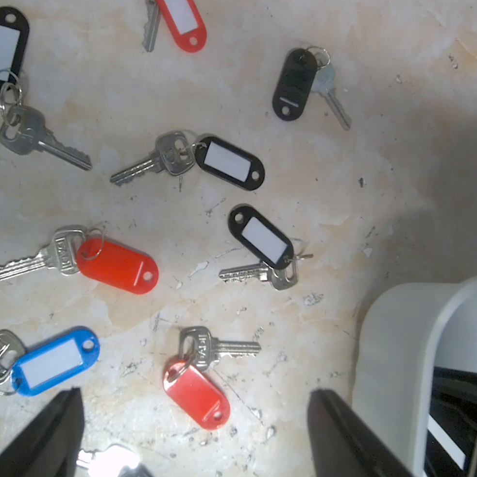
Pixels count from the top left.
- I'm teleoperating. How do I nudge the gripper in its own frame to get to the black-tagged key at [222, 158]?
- right: 10 mm, then up: 27 mm, then forward: 140 mm
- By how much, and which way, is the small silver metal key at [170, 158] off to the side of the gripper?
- left: 23 mm
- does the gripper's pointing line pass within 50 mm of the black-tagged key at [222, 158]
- yes
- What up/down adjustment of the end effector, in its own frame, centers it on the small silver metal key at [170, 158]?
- up: 29 mm
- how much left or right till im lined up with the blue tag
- left: 79 mm
